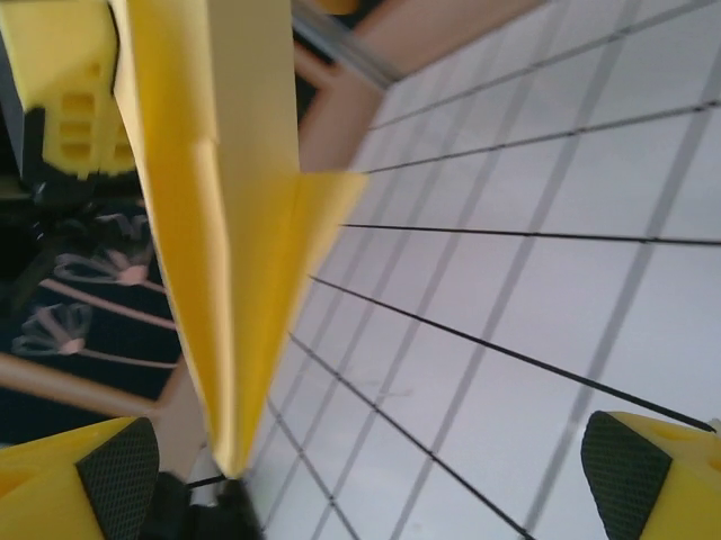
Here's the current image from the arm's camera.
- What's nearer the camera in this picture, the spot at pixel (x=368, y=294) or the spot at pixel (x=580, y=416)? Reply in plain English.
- The spot at pixel (x=580, y=416) is the nearer one.
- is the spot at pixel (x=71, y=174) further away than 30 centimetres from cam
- Nope
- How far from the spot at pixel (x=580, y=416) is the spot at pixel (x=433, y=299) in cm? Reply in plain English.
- About 19.5 centimetres.
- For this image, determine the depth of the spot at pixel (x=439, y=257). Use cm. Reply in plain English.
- 46.9 centimetres.
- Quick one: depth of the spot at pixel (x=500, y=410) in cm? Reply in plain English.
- That's 32.1 centimetres.
